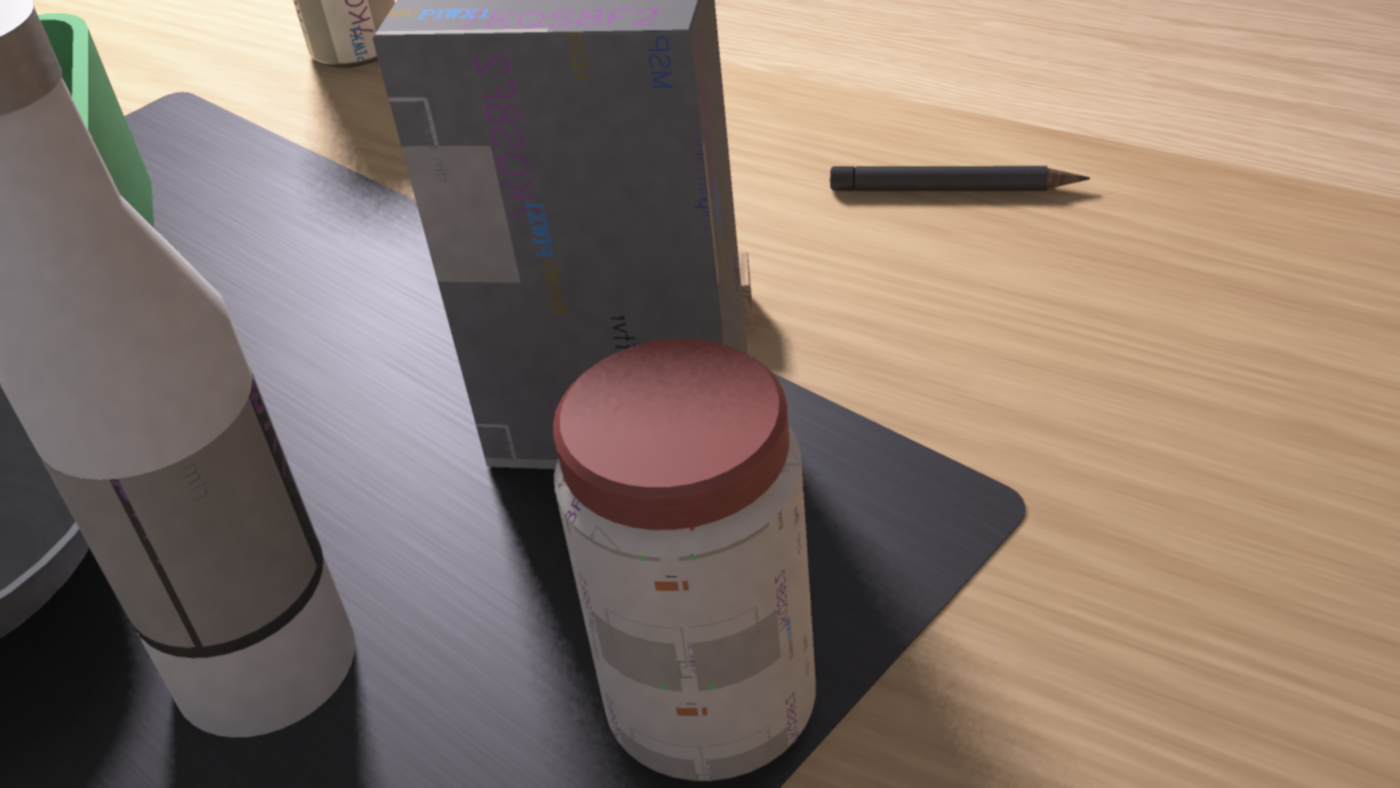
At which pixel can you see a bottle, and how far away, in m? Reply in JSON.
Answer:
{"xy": [154, 423], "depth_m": 0.369}

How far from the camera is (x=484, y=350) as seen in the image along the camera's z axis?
19.49 inches

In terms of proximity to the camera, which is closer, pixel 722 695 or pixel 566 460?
pixel 566 460

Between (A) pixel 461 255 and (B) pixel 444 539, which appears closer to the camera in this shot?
(A) pixel 461 255

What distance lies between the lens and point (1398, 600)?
45.1 cm

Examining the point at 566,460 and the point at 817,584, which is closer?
the point at 566,460

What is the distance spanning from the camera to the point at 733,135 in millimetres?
696

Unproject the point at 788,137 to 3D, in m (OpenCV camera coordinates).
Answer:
(0.043, -0.124, 0.690)

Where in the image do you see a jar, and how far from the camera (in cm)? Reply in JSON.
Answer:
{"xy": [689, 554], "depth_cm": 35.4}

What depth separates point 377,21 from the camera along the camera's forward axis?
774mm

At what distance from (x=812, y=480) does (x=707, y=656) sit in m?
0.144

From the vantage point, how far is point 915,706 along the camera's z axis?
1.439ft

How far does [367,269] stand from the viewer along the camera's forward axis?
0.639 metres

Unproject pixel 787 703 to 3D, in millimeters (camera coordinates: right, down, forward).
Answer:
(25, 89, 411)

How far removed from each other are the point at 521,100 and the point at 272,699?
0.199 meters

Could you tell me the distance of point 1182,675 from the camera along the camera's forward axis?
17.24 inches

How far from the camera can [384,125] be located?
735 millimetres

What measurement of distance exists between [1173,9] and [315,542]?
5.943ft

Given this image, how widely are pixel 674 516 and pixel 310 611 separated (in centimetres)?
15.1
